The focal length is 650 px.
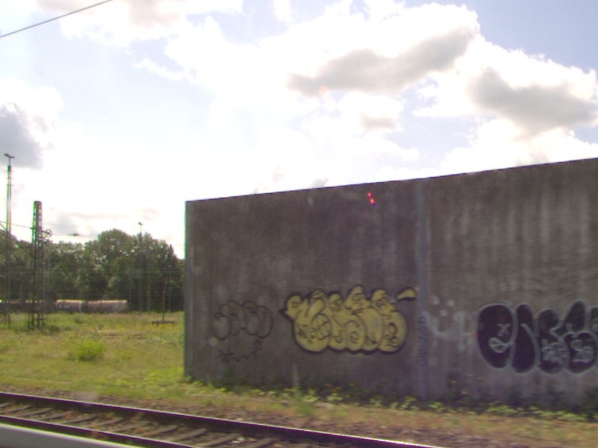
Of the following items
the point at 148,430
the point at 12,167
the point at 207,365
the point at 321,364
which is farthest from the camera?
the point at 12,167

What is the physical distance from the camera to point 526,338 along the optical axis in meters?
10.5

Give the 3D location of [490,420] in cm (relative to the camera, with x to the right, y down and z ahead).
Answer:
(294, 291, 946)

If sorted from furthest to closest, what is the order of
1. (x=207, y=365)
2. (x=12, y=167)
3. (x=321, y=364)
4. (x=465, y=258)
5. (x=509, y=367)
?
(x=12, y=167) > (x=207, y=365) > (x=321, y=364) > (x=465, y=258) > (x=509, y=367)

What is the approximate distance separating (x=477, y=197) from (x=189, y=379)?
7.70m

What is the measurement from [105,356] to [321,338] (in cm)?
984

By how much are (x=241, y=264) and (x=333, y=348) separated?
296cm

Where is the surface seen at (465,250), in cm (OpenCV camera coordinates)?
(302, 44, 1150)

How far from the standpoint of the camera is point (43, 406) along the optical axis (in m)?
12.0

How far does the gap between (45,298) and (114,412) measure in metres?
41.4

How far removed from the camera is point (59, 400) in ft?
38.6

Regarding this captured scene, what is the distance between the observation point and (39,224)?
5017 cm

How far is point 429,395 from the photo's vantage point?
1162 centimetres

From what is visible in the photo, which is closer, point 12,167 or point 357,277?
point 357,277

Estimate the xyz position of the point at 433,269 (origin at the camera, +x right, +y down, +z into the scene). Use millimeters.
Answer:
(2515, 805, 11908)

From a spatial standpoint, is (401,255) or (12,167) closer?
(401,255)

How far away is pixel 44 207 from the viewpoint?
50602 mm

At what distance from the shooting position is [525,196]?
10.8 metres

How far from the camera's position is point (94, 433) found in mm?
8404

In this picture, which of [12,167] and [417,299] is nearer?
[417,299]

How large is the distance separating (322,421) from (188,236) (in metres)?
7.17

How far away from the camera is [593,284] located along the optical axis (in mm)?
9892

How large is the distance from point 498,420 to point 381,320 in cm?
358
